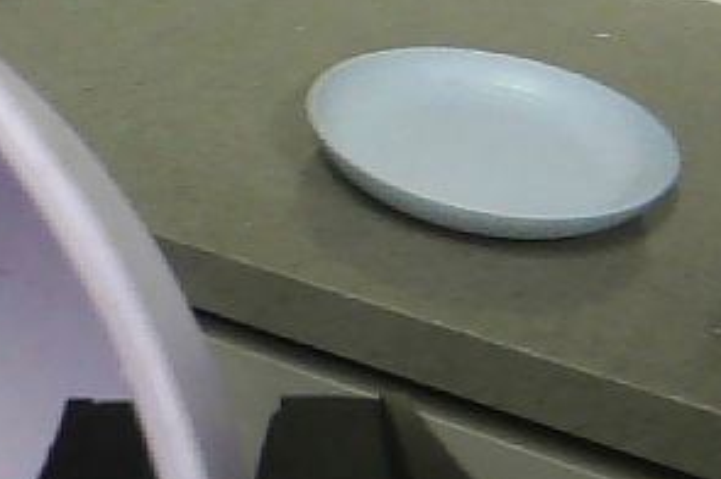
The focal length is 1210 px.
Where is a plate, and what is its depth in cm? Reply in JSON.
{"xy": [487, 142], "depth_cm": 76.8}
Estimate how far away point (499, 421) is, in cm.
62.7
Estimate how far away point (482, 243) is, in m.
0.677
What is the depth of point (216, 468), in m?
0.090
